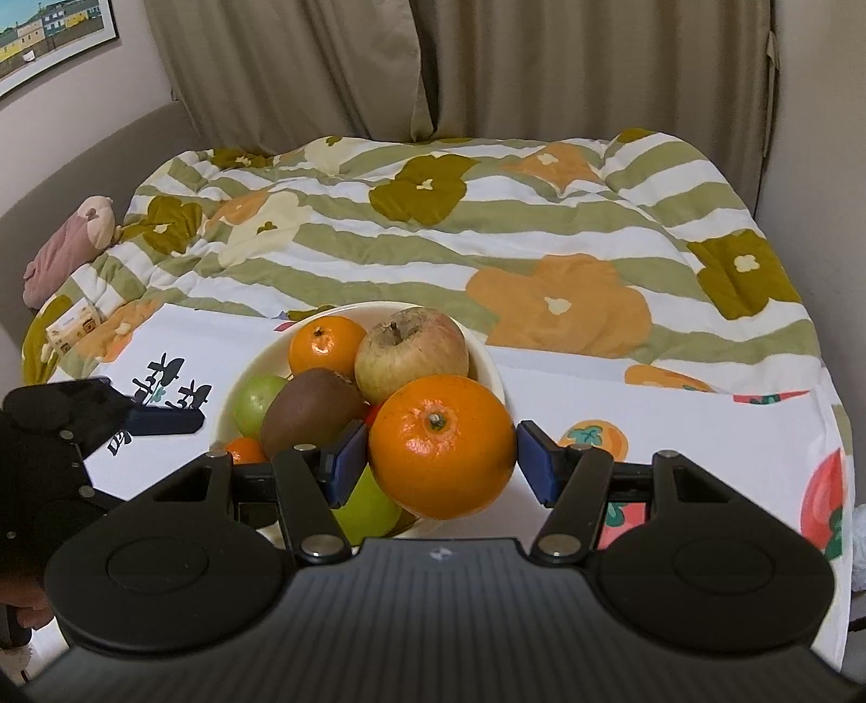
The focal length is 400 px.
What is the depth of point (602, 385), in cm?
27.2
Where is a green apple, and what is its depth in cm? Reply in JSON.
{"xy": [371, 514], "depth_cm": 18.5}
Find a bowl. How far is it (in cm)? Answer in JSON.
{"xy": [271, 359], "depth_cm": 29.7}
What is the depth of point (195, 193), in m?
1.084
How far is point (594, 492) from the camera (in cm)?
7.3
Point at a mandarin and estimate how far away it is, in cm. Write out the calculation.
Location: (443, 440)
Edges: (369, 447), (516, 447)
Span in the image = 516 - 369 = 147 px
Actual span ≈ 4.8 cm
Distance from the camera = focal length · actual span / span in the image = 400 · 4.8 / 147 = 13.1 cm
